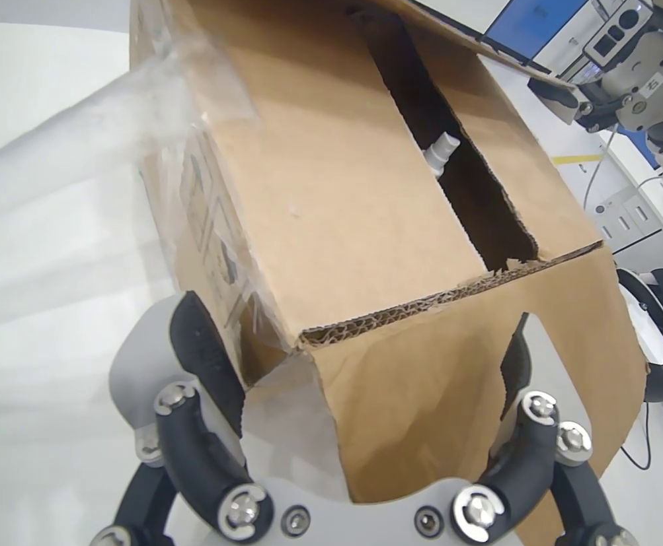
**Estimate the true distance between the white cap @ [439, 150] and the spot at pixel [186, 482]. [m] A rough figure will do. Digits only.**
0.24

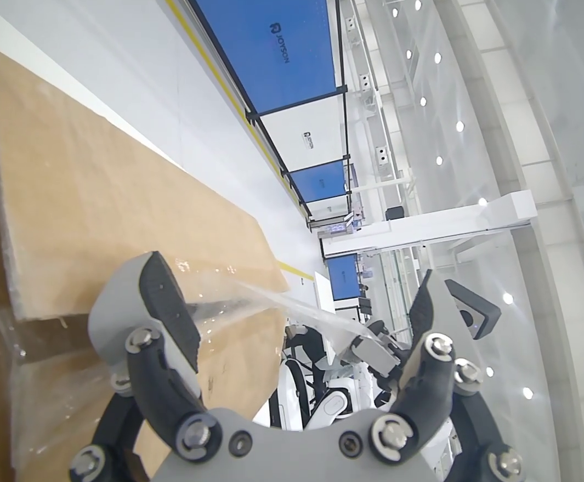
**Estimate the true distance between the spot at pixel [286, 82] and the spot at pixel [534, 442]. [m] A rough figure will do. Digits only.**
7.21

